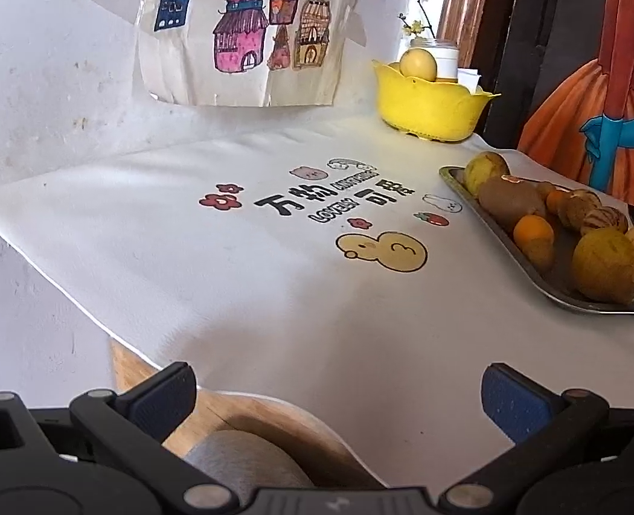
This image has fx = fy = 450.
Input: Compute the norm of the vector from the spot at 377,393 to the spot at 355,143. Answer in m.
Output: 0.438m
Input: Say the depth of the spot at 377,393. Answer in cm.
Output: 18.3cm
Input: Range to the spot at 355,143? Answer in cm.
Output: 56.9cm
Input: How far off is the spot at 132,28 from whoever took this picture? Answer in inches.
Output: 13.1in
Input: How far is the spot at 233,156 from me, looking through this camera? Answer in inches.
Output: 16.9in
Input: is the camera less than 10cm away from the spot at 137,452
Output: Yes
